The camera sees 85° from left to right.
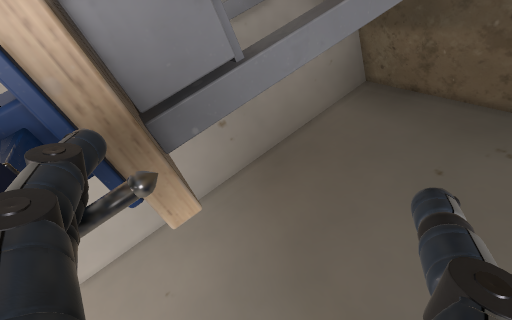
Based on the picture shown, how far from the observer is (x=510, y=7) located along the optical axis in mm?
671

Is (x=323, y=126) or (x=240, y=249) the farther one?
(x=323, y=126)

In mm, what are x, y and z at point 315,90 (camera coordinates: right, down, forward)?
(235, -274, 1107)

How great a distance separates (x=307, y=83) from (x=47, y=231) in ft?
3.56

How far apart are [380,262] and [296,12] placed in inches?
31.39

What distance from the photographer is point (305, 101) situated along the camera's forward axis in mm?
1104

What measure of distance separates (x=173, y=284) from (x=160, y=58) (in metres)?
0.71

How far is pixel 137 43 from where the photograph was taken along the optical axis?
256mm

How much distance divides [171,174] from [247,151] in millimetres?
804

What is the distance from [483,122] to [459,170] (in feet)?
0.69

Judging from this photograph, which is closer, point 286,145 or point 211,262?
point 211,262

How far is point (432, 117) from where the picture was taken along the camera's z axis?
0.91 meters

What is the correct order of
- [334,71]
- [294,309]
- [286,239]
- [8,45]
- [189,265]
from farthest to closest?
1. [334,71]
2. [189,265]
3. [286,239]
4. [294,309]
5. [8,45]

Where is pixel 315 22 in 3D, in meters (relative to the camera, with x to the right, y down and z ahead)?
(0.072, -0.166, 0.340)

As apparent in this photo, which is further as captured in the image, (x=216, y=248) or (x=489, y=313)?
(x=216, y=248)

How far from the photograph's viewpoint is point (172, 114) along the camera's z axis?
0.30 meters

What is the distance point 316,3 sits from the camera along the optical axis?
95.8cm

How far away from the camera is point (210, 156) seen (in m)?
0.99

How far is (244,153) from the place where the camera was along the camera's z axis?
1.06 metres

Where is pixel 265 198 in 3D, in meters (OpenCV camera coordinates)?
(0.031, 0.126, 0.920)

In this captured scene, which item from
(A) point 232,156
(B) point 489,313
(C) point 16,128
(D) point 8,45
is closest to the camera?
(B) point 489,313

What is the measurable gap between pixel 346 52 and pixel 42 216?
1.20 metres

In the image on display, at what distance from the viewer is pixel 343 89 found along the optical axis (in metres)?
1.18
